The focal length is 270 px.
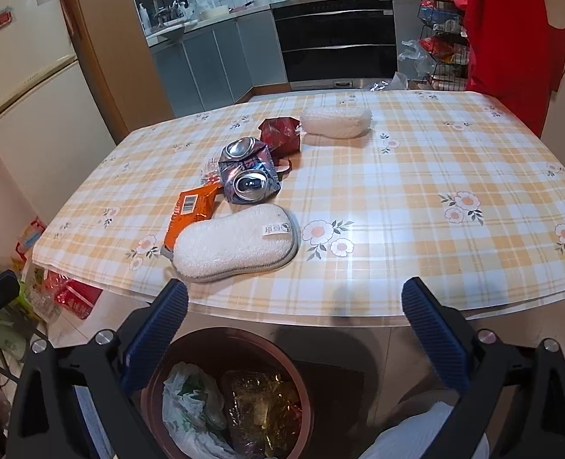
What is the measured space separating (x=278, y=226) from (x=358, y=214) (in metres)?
0.105

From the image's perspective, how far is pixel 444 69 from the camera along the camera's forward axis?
1.062m

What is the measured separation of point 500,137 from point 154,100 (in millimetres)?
1319

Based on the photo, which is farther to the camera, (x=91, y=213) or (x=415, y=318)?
(x=91, y=213)

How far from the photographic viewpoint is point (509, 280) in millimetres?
211

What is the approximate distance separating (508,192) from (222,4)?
2920mm

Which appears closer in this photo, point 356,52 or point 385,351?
point 385,351

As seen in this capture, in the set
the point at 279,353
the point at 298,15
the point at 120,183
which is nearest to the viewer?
the point at 279,353

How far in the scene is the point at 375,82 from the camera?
1765mm

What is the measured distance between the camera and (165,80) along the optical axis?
3.865 ft

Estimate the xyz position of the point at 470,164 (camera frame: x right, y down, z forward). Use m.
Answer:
(0.302, -0.099, 0.342)

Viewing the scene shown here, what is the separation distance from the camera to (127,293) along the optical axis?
330 millimetres

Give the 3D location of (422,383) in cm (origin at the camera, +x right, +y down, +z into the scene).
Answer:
(35.4, 41.3, 54.3)

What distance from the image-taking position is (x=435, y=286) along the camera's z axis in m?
0.240

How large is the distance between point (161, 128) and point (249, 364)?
2.354 ft

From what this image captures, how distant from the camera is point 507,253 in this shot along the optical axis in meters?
0.232

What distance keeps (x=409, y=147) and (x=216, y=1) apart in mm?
2799

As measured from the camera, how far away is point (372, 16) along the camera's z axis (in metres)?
1.345

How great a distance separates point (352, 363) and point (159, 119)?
1.270m

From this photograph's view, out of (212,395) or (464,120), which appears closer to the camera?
(212,395)

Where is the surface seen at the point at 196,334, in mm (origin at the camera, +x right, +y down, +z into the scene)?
(-134, 164, 379)

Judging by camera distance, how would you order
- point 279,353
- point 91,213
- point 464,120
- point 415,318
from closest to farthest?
point 415,318, point 279,353, point 464,120, point 91,213

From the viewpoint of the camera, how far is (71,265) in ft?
1.292
